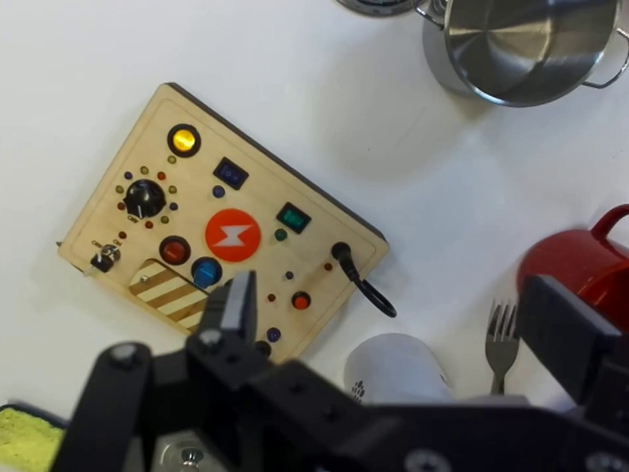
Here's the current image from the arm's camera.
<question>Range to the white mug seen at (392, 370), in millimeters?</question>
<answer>Around 337 millimeters.</answer>
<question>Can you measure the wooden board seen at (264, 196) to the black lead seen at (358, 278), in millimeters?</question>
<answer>Just about 85 millimeters.</answer>
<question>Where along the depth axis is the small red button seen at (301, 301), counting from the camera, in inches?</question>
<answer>Roughly 13.7 inches.</answer>
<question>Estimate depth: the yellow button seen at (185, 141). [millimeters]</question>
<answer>The camera is 318 millimeters from the yellow button seen at (185, 141).</answer>
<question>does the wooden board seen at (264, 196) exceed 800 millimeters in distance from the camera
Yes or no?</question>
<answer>No.</answer>
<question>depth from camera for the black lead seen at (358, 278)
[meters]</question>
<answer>0.316 meters from the camera.</answer>
